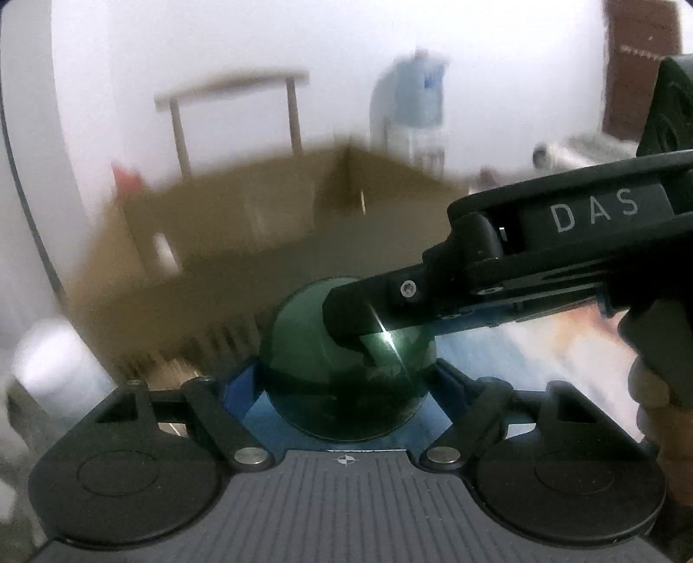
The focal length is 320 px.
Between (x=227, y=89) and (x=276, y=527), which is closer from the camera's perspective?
(x=276, y=527)

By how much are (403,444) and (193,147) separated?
1.662 m

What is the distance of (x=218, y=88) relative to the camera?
746 millimetres

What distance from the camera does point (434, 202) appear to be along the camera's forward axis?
22.7 centimetres

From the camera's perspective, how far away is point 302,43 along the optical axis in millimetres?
1225

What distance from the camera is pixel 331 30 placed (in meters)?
1.215

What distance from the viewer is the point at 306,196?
0.400 meters

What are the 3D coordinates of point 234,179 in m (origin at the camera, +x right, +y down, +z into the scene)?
(-0.131, -0.127, 0.347)

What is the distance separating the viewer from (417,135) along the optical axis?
144.3 cm

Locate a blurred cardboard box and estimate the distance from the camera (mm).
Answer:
(260,217), 385 mm

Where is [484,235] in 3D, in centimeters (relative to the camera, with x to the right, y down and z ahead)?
(3.3, -1.3, 7.1)

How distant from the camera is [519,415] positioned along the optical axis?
80mm

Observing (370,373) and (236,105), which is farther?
(236,105)

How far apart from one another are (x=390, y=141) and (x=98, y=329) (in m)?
1.714

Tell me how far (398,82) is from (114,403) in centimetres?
173.4

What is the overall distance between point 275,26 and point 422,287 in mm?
1652

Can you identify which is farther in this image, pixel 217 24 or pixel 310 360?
pixel 217 24

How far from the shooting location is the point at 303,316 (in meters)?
0.126
